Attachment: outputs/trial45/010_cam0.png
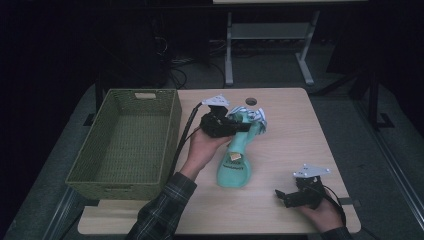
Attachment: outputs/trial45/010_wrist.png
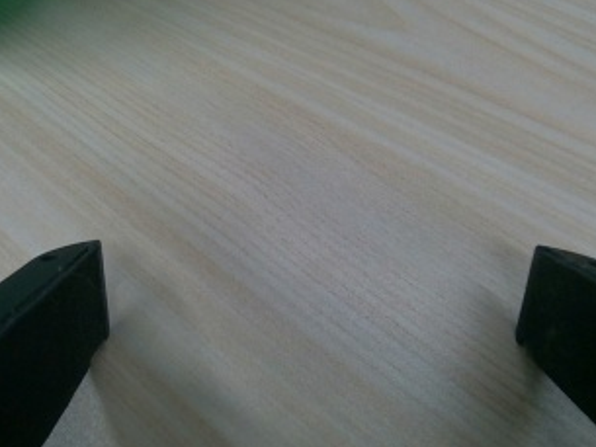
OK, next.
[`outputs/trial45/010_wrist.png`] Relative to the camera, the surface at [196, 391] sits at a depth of 9.0 cm.
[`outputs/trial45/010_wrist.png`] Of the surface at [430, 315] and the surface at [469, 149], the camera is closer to the surface at [430, 315].
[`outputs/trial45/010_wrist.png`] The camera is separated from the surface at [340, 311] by 10.0 cm.
